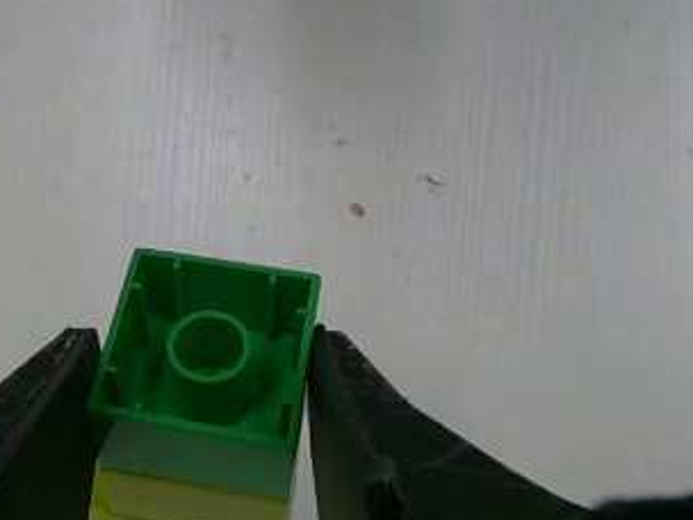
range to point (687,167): 31 cm.
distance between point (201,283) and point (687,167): 21 cm.
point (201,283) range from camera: 15 cm.
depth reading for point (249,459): 14 cm.
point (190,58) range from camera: 32 cm.
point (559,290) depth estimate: 31 cm.
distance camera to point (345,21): 32 cm.
